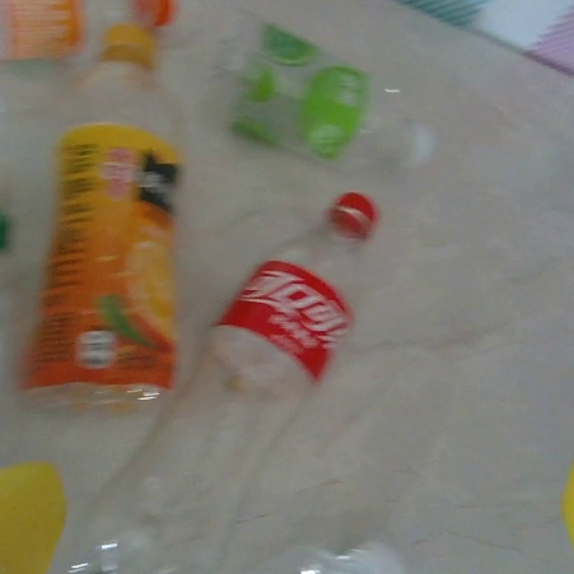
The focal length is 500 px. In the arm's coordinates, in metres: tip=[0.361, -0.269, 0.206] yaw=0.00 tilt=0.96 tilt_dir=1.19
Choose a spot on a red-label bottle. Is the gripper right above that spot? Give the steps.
Red-label bottle: at (287, 321)
Where the gripper would land: (133, 504)
Gap right in the picture: about 0.050 m
Gap up in the picture: about 0.081 m
Picture right, in the arm's axes = (cos(yaw), sin(yaw)) = (cos(0.00), sin(0.00)) = (1.000, 0.000)
Picture up, in the arm's axes = (-sin(yaw), cos(yaw)) = (0.000, 1.000)
Move = gap right * picture right + gap up * picture up = 0.050 * (1.000, 0.000) + 0.081 * (0.000, 1.000) = (0.050, 0.081) m
Goal = tip + move = (0.361, -0.269) + (0.050, 0.081) = (0.411, -0.188) m
Length of the move = sqrt(0.050^2 + 0.081^2) = 0.095 m
Lined up (within 0.02 m)? 0.095 >= 0.02, so no
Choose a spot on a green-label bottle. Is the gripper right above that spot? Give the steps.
Green-label bottle: at (316, 107)
Where the gripper would land: (133, 504)
Gap right in the picture: about 0.069 m
Gap up in the picture: about 0.226 m
Picture right, in the arm's axes = (cos(yaw), sin(yaw)) = (cos(0.00), sin(0.00)) = (1.000, 0.000)
Picture up, in the arm's axes = (-sin(yaw), cos(yaw)) = (0.000, 1.000)
Move = gap right * picture right + gap up * picture up = 0.069 * (1.000, 0.000) + 0.226 * (0.000, 1.000) = (0.069, 0.226) m
Goal = tip + move = (0.361, -0.269) + (0.069, 0.226) = (0.430, -0.043) m
Length of the move = sqrt(0.069^2 + 0.226^2) = 0.236 m
Lined up (within 0.02 m)? 0.236 >= 0.02, so no
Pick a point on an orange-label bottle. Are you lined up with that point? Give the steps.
Orange-label bottle: at (103, 279)
Where the gripper would land: (133, 504)
Gap right in the picture: about -0.034 m
Gap up in the picture: about 0.087 m
Picture right, in the arm's axes = (cos(yaw), sin(yaw)) = (cos(0.00), sin(0.00)) = (1.000, 0.000)
Picture up, in the arm's axes = (-sin(yaw), cos(yaw)) = (0.000, 1.000)
Move = gap right * picture right + gap up * picture up = -0.034 * (1.000, 0.000) + 0.087 * (0.000, 1.000) = (-0.034, 0.087) m
Goal = tip + move = (0.361, -0.269) + (-0.034, 0.087) = (0.327, -0.182) m
Length of the move = sqrt((-0.034)^2 + 0.087^2) = 0.093 m
Lined up (within 0.02 m)? 0.093 >= 0.02, so no
